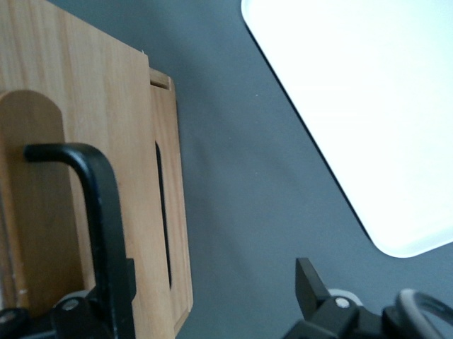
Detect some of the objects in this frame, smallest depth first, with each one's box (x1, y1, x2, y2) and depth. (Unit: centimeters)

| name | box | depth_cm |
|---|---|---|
| wooden box | [0, 0, 193, 338] | 13.7 |
| white tray | [242, 0, 453, 257] | 31.6 |

